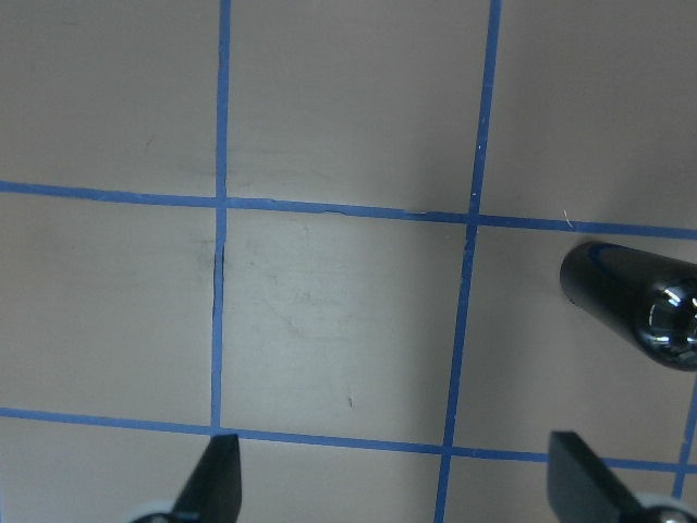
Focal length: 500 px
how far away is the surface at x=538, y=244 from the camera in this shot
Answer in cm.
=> The camera is 48.0 cm from the surface at x=538, y=244.
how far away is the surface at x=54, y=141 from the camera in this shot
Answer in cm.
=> The camera is 47.9 cm from the surface at x=54, y=141.
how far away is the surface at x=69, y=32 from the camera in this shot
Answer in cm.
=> The camera is 46.1 cm from the surface at x=69, y=32.
